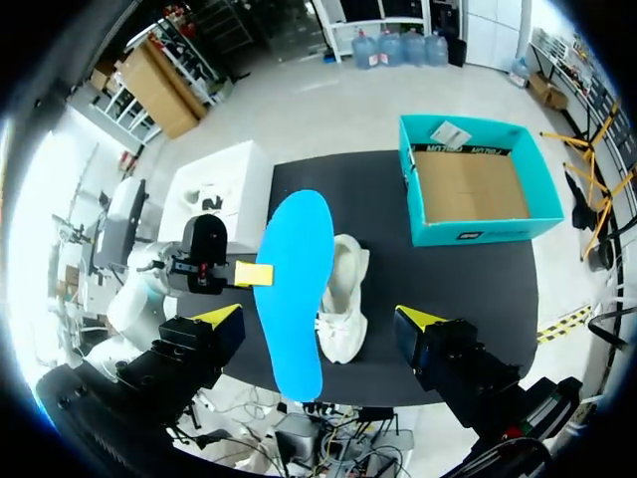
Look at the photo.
### Which of these is closer to the viewer: the insole at (296, 289) or the shoebox at (468, 232)?
The insole.

### Tell me: the point at (291, 56) or the point at (361, 194), which is nearer the camera?
The point at (361, 194).

### Could you estimate how far the point at (460, 202) is from the camera?
46.2 centimeters.

### distance camera the point at (350, 217)
55.0 centimeters.

